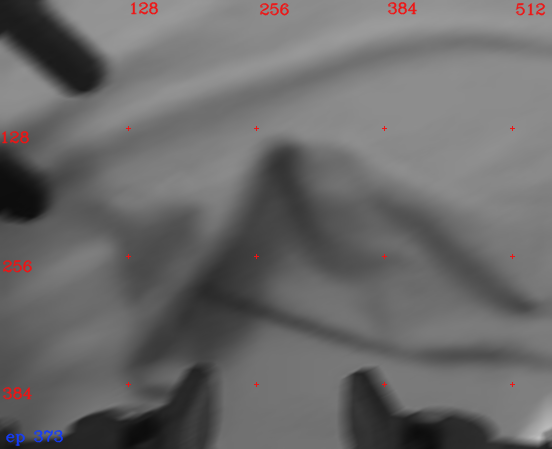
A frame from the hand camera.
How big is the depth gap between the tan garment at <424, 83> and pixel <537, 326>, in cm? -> Around 5.8 cm, I think.
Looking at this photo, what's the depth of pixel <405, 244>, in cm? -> 24.5 cm, roughly.
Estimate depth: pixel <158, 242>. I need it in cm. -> Depth: 25.6 cm.
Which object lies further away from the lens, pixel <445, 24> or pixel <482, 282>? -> My answer is pixel <445, 24>.
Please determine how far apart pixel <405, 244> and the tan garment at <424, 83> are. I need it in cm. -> Best guess: 8.6 cm.
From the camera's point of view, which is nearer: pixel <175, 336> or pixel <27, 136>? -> It looks like pixel <175, 336> is nearer.
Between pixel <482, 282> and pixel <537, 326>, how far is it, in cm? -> I'd say 2.8 cm.
